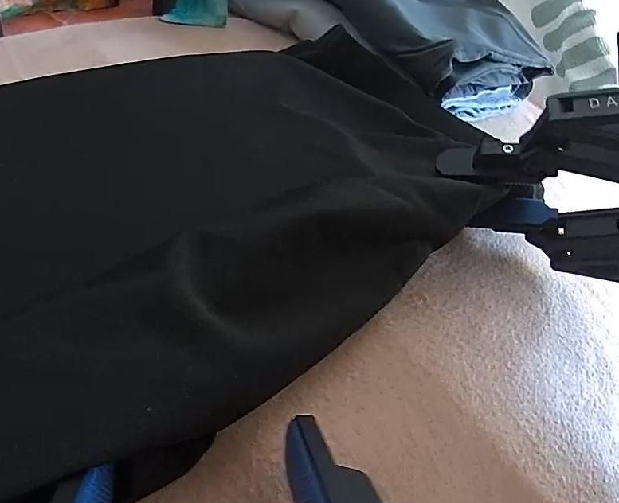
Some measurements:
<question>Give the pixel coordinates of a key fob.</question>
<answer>Not in frame.</answer>
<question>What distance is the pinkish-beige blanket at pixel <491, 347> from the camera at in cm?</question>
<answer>19.5</answer>
